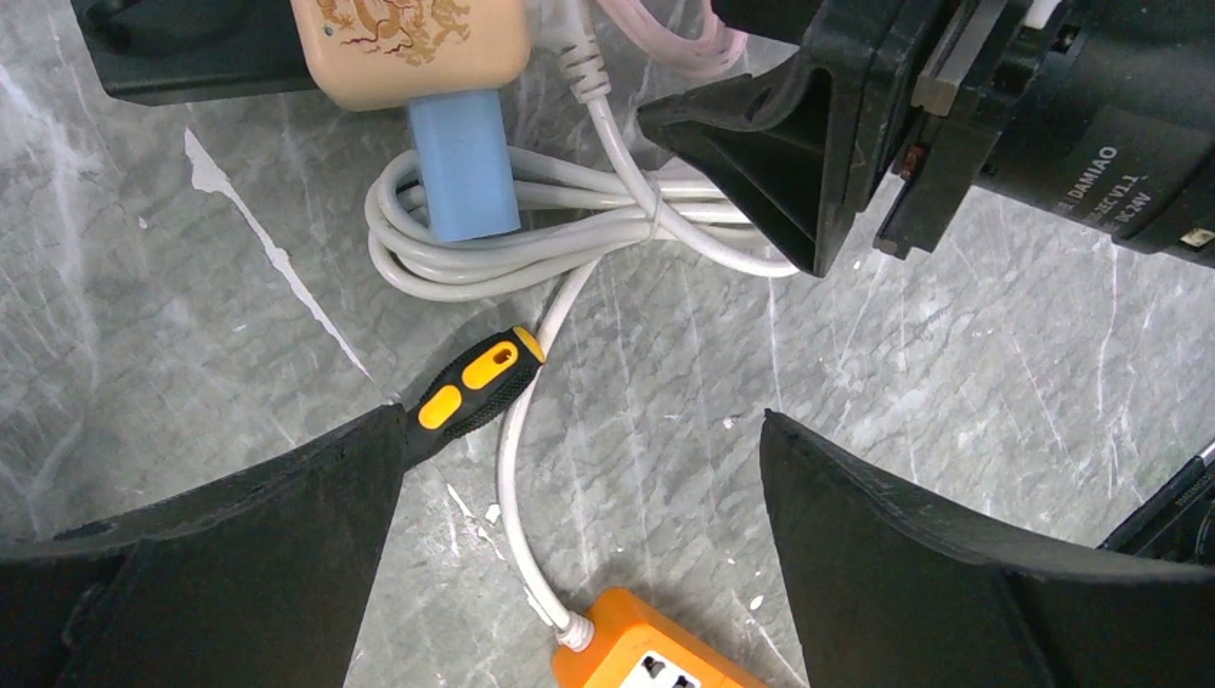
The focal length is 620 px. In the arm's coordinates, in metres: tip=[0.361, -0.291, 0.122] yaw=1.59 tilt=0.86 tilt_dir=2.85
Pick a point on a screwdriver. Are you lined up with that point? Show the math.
Screwdriver: at (479, 380)
Going straight down, the gripper lands at: (515, 377)
Gap right in the image ≈ -0.013 m
Gap up in the image ≈ -0.001 m
Image right, in the arm's axes = (cos(yaw), sin(yaw)) = (cos(1.59), sin(1.59)) = (-0.019, 1.000)
Image up, in the arm's axes = (-sin(yaw), cos(yaw)) = (-1.000, -0.019)
Move = gap right × image right + gap up × image up = -0.013 × (-0.019, 1.000) + (-0.001) × (-1.000, -0.019) = (0.001, -0.013) m
New position = tip + move = (0.361, -0.291) + (0.001, -0.013) = (0.362, -0.304) m
Length of the move = √(0.001² + (-0.013)²) = 0.013 m
Lined up (within 0.02 m)? 0.013 < 0.02, so yes
